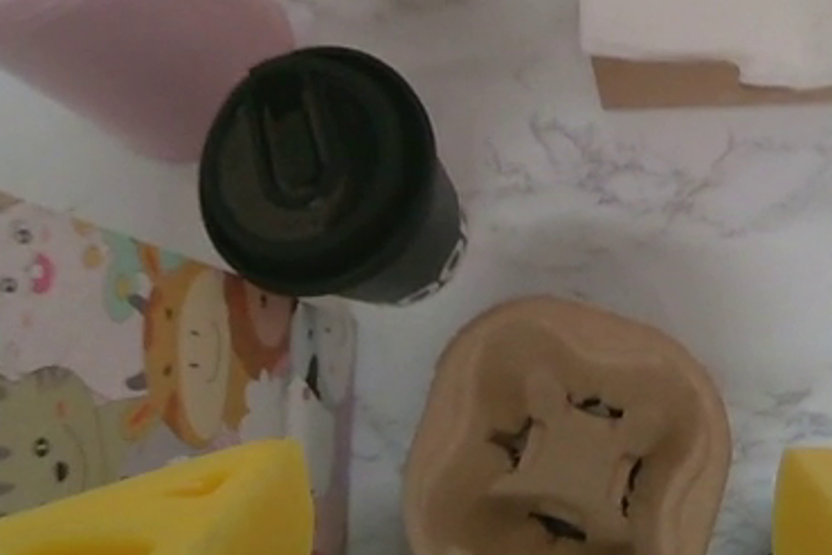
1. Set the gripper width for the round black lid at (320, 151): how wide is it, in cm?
approximately 8.2 centimeters
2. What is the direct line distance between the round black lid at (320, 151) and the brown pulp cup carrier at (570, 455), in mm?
approximately 149 millimeters
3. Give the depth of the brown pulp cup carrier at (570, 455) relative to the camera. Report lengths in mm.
approximately 339 millimeters
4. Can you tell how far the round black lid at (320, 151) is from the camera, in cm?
approximately 30.1 centimeters
